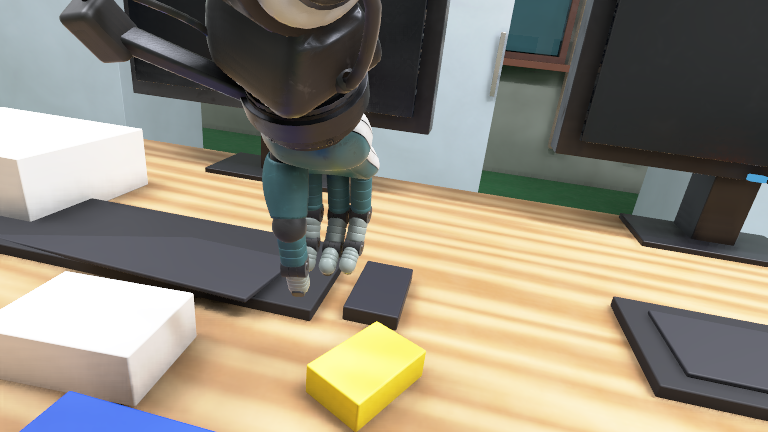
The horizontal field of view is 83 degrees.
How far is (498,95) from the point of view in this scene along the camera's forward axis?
375.7 centimetres

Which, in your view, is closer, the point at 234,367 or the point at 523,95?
the point at 234,367

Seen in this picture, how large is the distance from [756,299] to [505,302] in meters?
0.378

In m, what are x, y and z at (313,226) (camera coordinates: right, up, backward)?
(-0.057, -0.008, -0.351)

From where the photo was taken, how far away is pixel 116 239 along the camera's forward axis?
55.2 centimetres

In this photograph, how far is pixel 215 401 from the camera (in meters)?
0.354

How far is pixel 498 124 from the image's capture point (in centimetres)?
384.1

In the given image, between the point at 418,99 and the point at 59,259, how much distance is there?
569 mm

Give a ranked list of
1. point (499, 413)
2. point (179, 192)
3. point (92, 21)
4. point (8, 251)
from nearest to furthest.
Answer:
point (92, 21) → point (499, 413) → point (8, 251) → point (179, 192)

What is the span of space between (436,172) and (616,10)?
1385 mm

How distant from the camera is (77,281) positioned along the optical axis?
1.318 ft

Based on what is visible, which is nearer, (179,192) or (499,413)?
(499,413)

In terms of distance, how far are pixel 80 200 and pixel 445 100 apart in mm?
1521

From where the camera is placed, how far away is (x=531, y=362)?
0.438 m

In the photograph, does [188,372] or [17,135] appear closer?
[188,372]

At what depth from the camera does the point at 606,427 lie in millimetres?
370

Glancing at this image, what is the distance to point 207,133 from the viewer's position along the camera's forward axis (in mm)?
4236

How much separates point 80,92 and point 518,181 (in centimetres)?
312.3

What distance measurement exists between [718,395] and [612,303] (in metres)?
0.159

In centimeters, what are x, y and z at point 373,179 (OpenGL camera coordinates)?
(-2.3, 7.9, -94.2)

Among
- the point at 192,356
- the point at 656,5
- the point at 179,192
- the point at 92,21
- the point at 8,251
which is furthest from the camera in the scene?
the point at 179,192

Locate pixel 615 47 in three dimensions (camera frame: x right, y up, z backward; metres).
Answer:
(0.348, 0.253, -0.658)

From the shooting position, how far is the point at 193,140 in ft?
8.427
